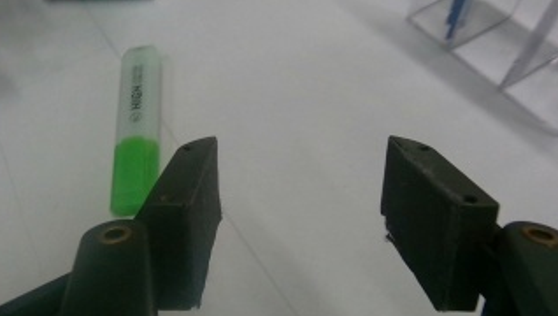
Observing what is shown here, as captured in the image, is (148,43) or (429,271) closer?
(429,271)

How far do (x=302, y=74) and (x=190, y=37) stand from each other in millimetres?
91

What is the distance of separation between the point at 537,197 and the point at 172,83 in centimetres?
22.0

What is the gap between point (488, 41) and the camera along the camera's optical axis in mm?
221

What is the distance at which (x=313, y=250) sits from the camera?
18.8 cm

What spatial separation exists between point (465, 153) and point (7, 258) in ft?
0.815

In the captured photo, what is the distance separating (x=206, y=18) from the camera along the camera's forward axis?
284 mm

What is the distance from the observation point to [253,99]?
0.240 m

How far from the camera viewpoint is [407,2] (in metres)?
0.279

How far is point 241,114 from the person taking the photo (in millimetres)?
234

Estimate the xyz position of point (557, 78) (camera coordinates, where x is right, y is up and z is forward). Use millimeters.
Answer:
(151, 44, 209)

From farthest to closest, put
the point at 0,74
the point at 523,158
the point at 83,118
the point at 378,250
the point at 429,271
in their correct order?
the point at 0,74
the point at 83,118
the point at 523,158
the point at 378,250
the point at 429,271

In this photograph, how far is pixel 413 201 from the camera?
8.7cm

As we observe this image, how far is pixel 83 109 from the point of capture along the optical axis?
0.244 meters

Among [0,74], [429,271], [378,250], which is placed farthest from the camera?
[0,74]

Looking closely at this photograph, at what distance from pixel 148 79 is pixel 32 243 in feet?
0.367

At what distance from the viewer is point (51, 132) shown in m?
0.236

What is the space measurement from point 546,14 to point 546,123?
2.49 inches

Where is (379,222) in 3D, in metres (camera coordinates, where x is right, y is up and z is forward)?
(0.050, -0.032, 0.193)

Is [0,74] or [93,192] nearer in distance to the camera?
[93,192]

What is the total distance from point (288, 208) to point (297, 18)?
5.91 inches

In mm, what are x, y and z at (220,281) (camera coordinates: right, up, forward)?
(-28, -59, 182)

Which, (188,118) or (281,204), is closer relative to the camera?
(281,204)
